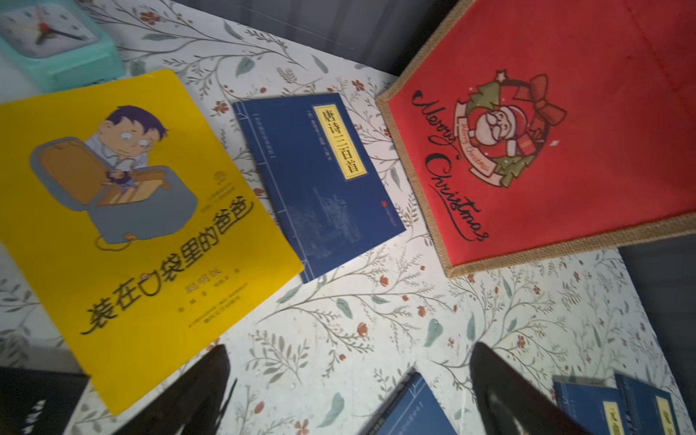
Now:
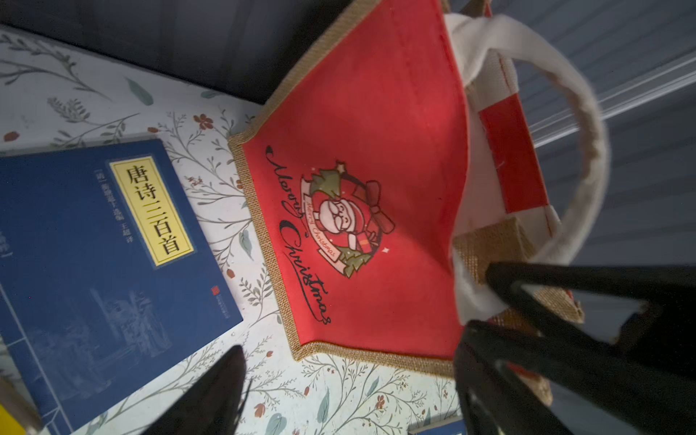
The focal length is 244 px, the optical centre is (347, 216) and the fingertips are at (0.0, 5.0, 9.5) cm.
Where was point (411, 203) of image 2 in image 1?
[590, 79]
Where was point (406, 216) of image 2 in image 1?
[583, 96]
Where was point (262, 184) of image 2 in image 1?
[407, 128]
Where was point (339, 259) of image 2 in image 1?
[494, 172]
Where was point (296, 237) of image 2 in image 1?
[445, 164]
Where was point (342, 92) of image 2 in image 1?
[511, 3]
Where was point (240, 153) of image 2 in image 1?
[386, 108]
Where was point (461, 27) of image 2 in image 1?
out of view
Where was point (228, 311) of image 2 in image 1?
[395, 221]
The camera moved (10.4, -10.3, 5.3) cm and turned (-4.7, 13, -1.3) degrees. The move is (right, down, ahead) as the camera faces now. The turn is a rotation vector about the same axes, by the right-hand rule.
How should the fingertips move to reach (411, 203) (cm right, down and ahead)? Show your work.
Same point in image 1: (590, 79)
Lens distortion: small
Without the rotation = (590, 79) rotated by (4.7, -13, 1.3) degrees = (509, 82)
Shift in y = 82 - 203 = -121 px
Pixels from centre = 82 - 216 = -134 px
Depth = (focal length · move down - pixels from centre · move ahead) / shift = (244 · (-10.3) - (-134) · 5.3) / (-121) = (-2513.2 - (-710.2)) / (-121) = -1803 / (-121) = 14.9 cm
Right of the camera = (x - centre x) · depth / focal length = (411 - 347) · 14.9 / 244 = 3.9 cm
Down from the camera = (y - centre y) · depth / focal length = (203 - 216) · 14.9 / 244 = -0.8 cm
Offset = (right, down, depth) - fingertips = (3.9, -0.8, 14.9) - (0.0, 5.0, 9.5) = (3.9, -5.8, 5.4) cm
Between the fingers? no
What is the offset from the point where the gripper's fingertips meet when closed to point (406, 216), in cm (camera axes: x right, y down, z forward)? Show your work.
Same point in image 1: (583, 96)
Lens distortion: small
Without the rotation = (583, 96) rotated by (4.7, -13, 1.3) degrees = (503, 97)
Shift in y = 97 - 216 = -119 px
Pixels from centre = 97 - 216 = -119 px
Depth = (focal length · move down - pixels from centre · move ahead) / shift = (244 · (-10.3) - (-119) · 5.3) / (-119) = (-2513.2 - (-630.7)) / (-119) = -1882.5 / (-119) = 15.8 cm
Right of the camera = (x - centre x) · depth / focal length = (406 - 347) · 15.8 / 244 = 3.8 cm
Down from the camera = (y - centre y) · depth / focal length = (216 - 216) · 15.8 / 244 = 0.0 cm
Offset = (right, down, depth) - fingertips = (3.8, 0.0, 15.8) - (0.0, 5.0, 9.5) = (3.8, -5.0, 6.3) cm
Between the fingers? no
